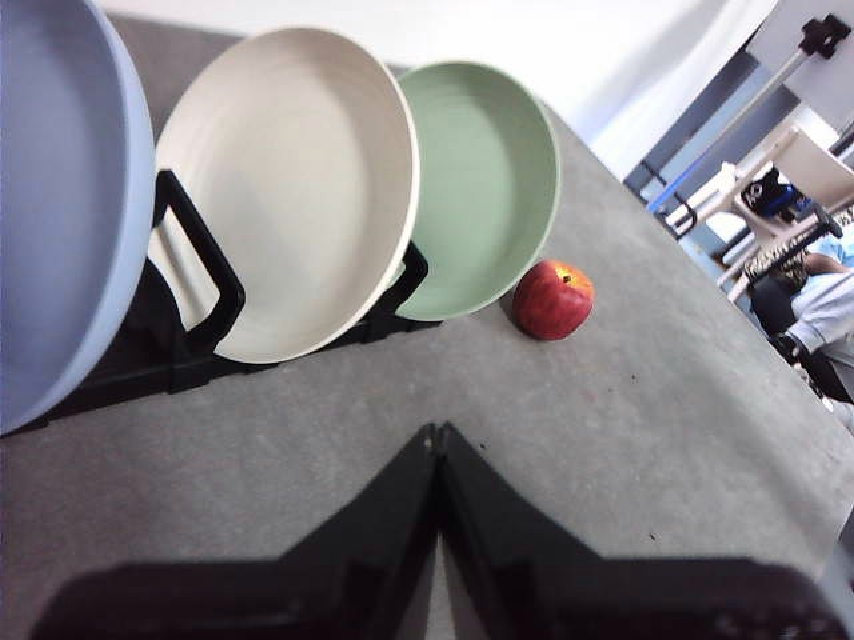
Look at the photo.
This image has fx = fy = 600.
Question: The gripper tips — how far from the cream plate located at (287, 188)?
Answer: 304 millimeters

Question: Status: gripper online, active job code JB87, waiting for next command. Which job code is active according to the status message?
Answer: The active job code is JB87.

Question: How far to go forward till I'm level with the apple located at (553, 298)?
Answer: 422 millimeters

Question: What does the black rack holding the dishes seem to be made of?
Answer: Black plastic or coated metal

Question: hmm, the apple located at (553, 298)... left of my hand or right?
Answer: Right

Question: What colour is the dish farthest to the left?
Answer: The dish farthest to the left is light blue.

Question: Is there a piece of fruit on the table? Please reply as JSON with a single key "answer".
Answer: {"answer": "yes"}

